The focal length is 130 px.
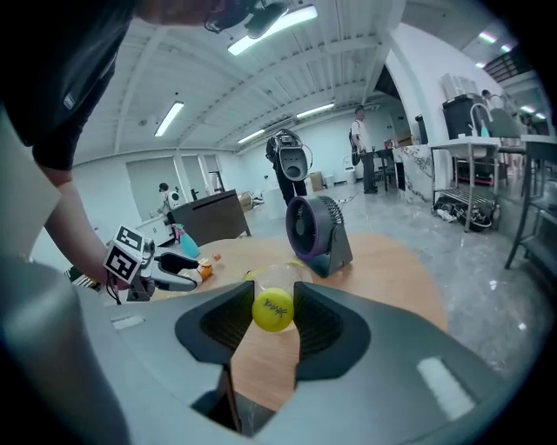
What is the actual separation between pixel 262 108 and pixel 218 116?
1210mm

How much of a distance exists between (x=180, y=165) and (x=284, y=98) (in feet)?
11.972

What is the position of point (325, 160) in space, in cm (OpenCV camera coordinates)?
(175.4, -213.6, 443.1)

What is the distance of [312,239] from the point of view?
312 mm

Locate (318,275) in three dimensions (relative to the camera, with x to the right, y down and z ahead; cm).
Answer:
(9.8, 13.7, 29.2)

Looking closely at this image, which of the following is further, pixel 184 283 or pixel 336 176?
pixel 336 176

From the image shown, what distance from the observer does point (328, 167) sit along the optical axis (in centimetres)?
448.0

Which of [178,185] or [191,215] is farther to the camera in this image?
[178,185]

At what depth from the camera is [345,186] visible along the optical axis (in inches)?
153.05

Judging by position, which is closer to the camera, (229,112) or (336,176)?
(229,112)

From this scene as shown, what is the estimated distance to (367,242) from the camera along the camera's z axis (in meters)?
0.342

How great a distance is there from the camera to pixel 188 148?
3.517 metres

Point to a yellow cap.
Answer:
[273, 310]

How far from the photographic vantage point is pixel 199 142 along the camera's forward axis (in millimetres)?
3786

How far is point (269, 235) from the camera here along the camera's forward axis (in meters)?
1.851

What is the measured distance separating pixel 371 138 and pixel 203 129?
17.217ft

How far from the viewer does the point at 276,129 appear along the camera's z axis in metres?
4.223

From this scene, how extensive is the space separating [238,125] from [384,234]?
182.86 inches
